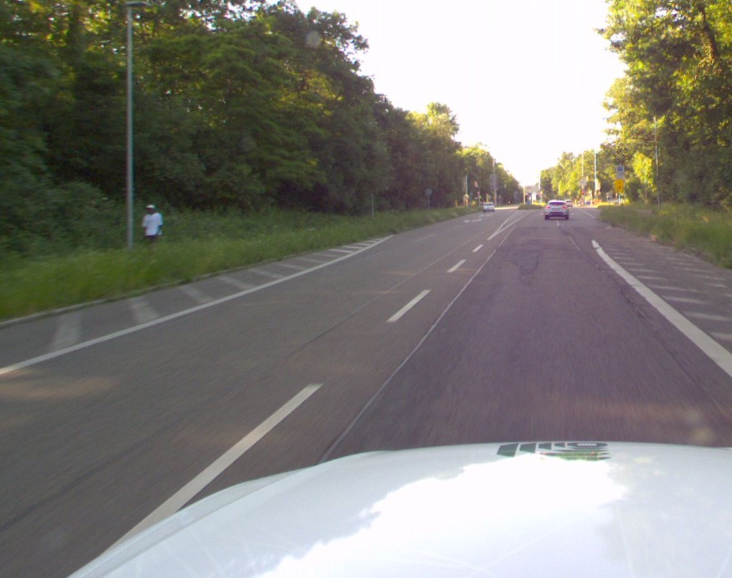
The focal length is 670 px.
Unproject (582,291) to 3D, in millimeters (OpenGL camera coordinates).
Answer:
(3636, -110, -10976)

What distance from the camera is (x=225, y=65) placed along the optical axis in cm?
3667

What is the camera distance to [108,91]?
31.4 m

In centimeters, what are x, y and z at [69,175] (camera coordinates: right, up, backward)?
(-1123, 467, -3032)

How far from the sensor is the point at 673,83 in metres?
34.1

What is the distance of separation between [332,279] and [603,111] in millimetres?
58547

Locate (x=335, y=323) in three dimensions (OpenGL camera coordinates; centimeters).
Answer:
(-31, -43, -938)

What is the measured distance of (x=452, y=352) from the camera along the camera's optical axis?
23.3 feet

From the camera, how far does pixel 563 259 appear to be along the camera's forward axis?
56.3 ft

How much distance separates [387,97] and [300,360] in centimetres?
6857

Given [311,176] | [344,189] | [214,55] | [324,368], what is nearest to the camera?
[324,368]

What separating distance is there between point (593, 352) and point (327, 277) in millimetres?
10344

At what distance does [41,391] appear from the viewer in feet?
23.9

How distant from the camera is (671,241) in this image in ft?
69.2

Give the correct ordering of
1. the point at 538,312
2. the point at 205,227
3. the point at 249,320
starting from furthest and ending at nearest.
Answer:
the point at 205,227 > the point at 249,320 > the point at 538,312

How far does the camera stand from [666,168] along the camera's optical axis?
49.8m

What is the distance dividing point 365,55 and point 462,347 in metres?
45.7

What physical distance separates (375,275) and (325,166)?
31167 mm

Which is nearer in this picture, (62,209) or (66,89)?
(62,209)

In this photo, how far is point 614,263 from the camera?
15.8 m

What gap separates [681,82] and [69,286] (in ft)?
105

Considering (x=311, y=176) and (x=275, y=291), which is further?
(x=311, y=176)
